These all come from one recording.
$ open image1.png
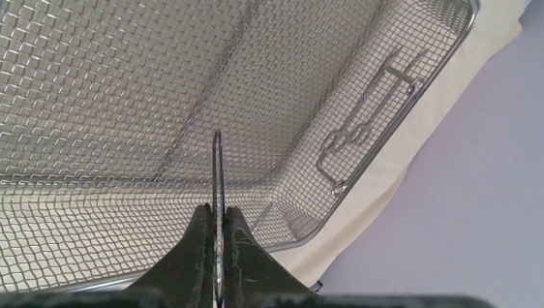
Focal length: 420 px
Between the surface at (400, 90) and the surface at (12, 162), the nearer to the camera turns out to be the surface at (12, 162).
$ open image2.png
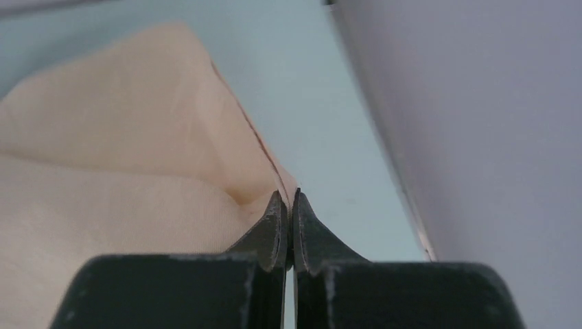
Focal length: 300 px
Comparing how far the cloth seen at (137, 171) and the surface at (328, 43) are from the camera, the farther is the surface at (328, 43).
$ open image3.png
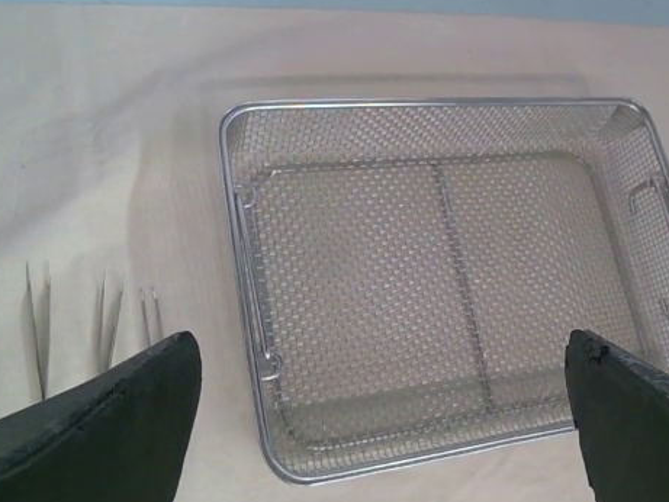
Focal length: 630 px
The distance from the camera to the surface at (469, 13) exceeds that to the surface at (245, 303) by 0.200m.
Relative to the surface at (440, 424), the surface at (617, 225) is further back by 0.086m.
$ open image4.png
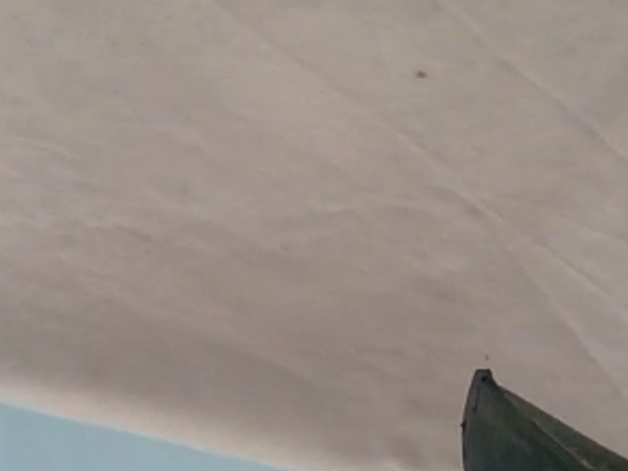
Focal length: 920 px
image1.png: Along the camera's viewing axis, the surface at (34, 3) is 0.166m out.
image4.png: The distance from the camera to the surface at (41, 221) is 0.324m.
